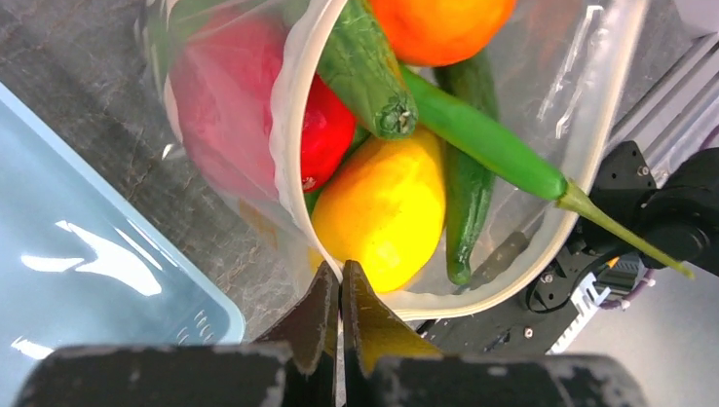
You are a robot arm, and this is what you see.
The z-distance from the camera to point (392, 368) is 34 mm.
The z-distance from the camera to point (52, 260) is 251 mm.
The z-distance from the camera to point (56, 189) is 252 mm.
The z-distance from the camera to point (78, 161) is 187 mm.
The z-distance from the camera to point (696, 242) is 303 mm.
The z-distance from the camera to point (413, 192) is 167 mm.
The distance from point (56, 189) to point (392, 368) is 290 mm.
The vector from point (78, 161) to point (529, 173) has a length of 197 mm.
